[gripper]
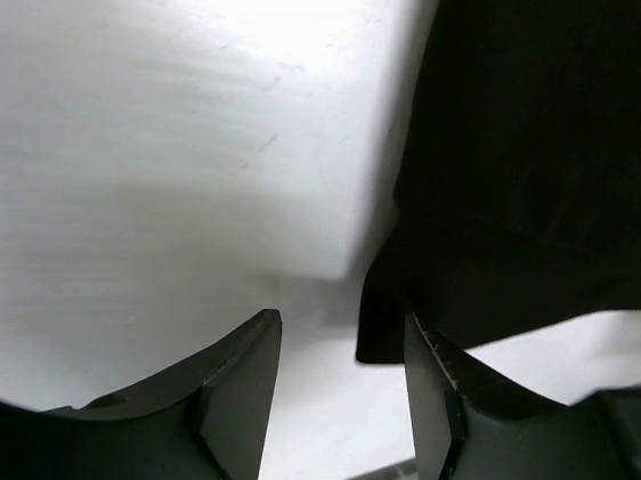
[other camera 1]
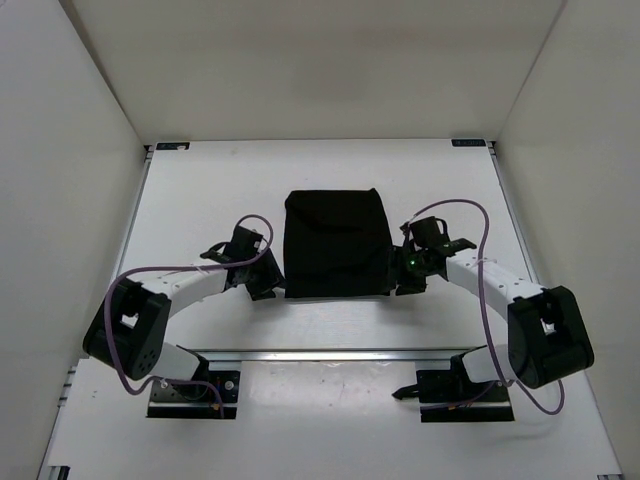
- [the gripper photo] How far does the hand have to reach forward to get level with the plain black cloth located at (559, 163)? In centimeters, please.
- The approach depth from the fingertips to the plain black cloth located at (559, 163) is about 6.3 cm.
